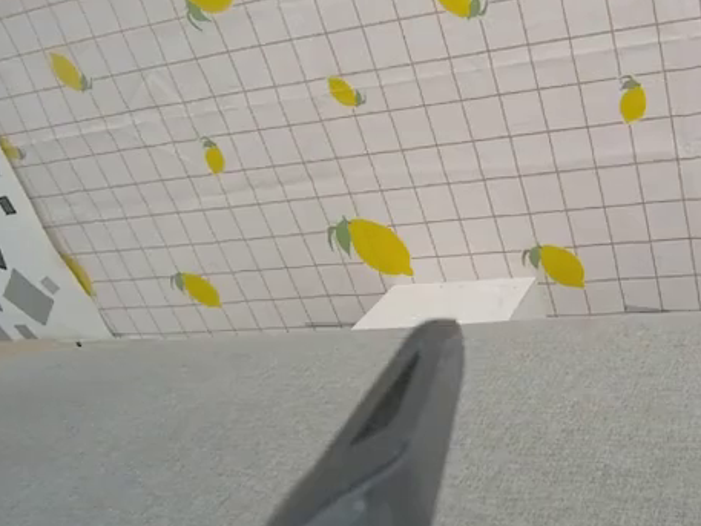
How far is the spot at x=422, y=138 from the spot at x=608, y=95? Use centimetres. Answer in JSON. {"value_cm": 24.9}
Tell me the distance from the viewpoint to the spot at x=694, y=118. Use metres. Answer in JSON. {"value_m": 0.775}
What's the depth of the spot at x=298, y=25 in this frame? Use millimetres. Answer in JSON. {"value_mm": 981}
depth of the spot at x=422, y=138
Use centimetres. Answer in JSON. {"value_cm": 96.9}
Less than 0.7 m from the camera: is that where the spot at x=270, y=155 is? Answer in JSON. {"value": false}
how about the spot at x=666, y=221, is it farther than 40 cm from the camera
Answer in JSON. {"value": true}
